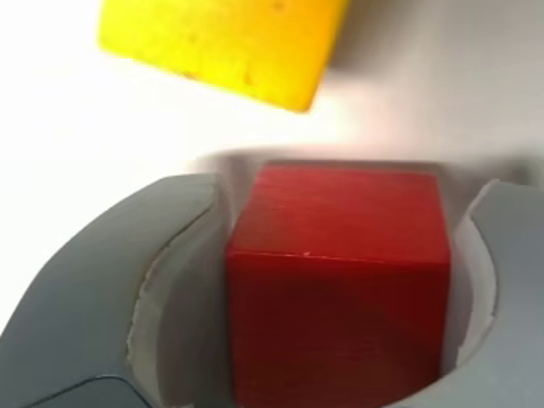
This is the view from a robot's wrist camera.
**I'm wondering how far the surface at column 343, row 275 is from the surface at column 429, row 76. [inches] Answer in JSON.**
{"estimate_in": 2.3}

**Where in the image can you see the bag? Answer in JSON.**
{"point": null}

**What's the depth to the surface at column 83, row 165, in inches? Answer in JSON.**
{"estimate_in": 6.5}

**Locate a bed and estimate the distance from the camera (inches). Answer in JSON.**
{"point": null, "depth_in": null}

